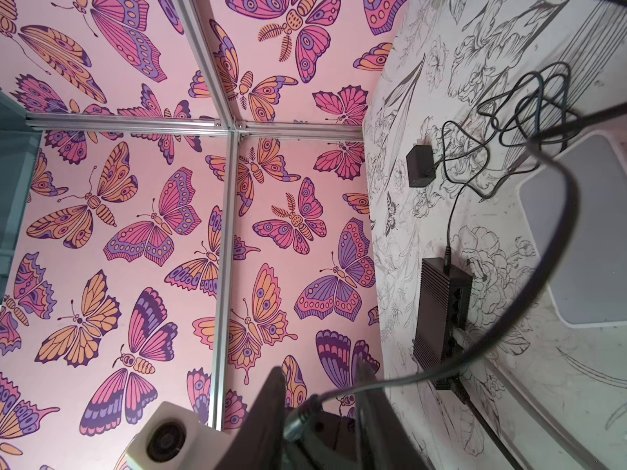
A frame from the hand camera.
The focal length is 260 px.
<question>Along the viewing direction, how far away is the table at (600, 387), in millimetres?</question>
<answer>174 millimetres</answer>
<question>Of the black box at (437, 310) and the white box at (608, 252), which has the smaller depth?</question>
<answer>the white box</answer>
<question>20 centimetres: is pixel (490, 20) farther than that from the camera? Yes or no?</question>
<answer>yes</answer>
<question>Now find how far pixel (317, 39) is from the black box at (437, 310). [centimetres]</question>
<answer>53.1 centimetres</answer>
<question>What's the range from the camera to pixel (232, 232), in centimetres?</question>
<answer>71.3 centimetres</answer>
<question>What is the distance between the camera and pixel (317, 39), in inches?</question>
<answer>21.2 inches</answer>
